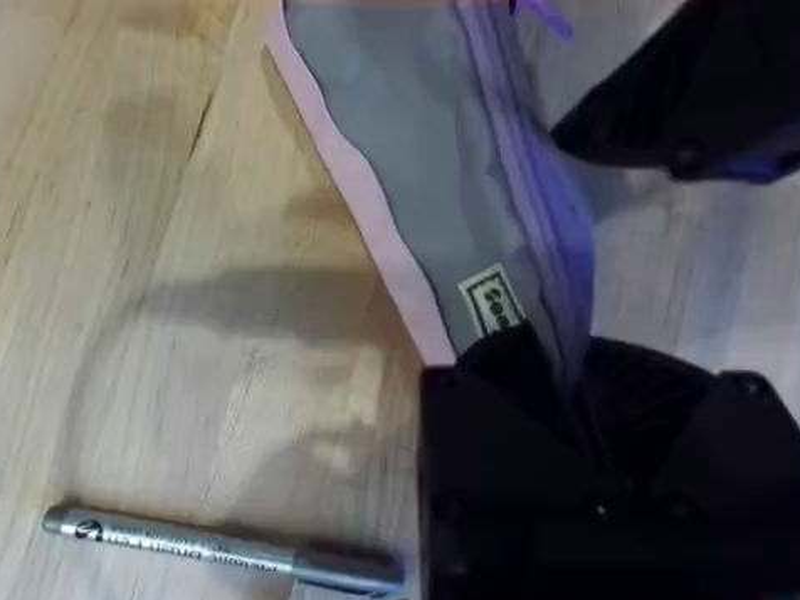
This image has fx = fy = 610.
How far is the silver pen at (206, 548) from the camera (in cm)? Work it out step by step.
Real size ~ 14.2 cm
Edges: (42, 522), (402, 581)
Size in the image = sqrt((402 - 42)**2 + (581 - 522)**2) = 365 px
Depth = focal length * real size / size in the image = 610 * 14.2 / 365 = 23.7 cm
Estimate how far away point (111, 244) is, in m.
0.257
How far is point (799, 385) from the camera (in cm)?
27.7
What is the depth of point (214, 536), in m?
0.244
